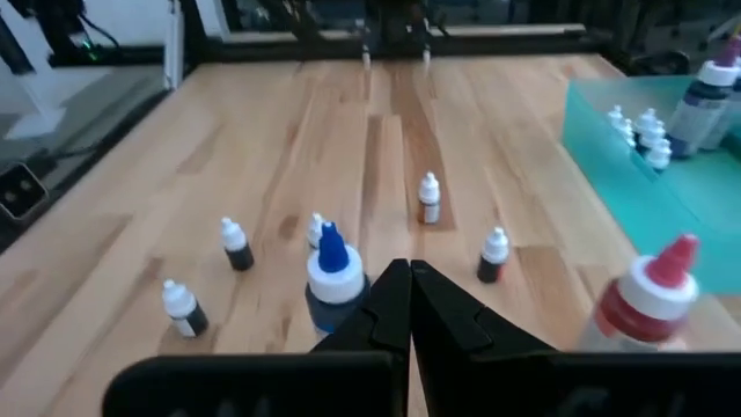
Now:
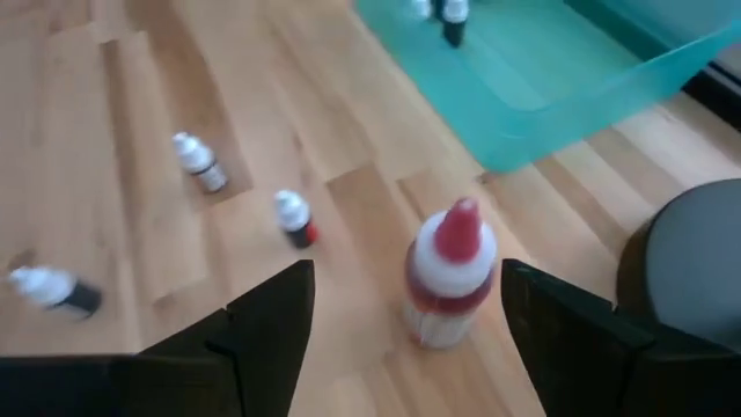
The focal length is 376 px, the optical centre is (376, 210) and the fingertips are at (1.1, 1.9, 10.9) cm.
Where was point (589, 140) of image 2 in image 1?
out of view
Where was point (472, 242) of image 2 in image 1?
[685, 271]
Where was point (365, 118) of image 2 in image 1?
[555, 215]
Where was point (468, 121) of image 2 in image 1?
[657, 236]
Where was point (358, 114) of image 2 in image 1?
[550, 210]
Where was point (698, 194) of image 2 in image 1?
out of view
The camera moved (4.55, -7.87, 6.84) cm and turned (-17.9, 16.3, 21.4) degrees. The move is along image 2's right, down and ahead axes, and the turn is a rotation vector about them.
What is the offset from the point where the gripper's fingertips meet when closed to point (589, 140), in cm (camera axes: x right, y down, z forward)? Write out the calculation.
Match in image 1: out of view, so can't triangulate
Depth ≈ 26.4 cm
Right of the camera ≈ 15.1 cm
Down from the camera ≈ -5.0 cm
Offset = (right, down, depth) − fingertips = (15.1, -5.0, 26.4) − (1.1, 1.9, 10.9) = (14.0, -6.9, 15.5) cm
Is that point where the fingertips would close? no
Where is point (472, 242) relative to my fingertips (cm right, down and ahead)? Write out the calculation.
Match in image 1: (685, 271)
Lens distortion: small
With the camera's turn undone = (685, 271) rotated by (17.9, -16.3, -21.4) degrees = (526, 70)
Parallax in y = 70 − 242 = -172 px
Pixels from centre = 70 − 210 = -140 px
Depth = (focal length × move down − pixels from centre × move ahead) ÷ parallax = (376 × (-7.87) − (-140) × 6.84) ÷ (-172) = (-2959.12 − (-957.6)) ÷ (-172) = -2001.52 ÷ (-172) = 11.6 cm
Right of the camera = (x − centre x) × depth ÷ focal length = (472 − 376) × 11.6 ÷ 376 = 3.0 cm
Down from the camera = (y − centre y) × depth ÷ focal length = (242 − 210) × 11.6 ÷ 376 = 1.0 cm
Offset = (right, down, depth) − fingertips = (3.0, 1.0, 11.6) − (1.1, 1.9, 10.9) = (1.9, -0.9, 0.7) cm
Is that point where the fingertips would close? maybe
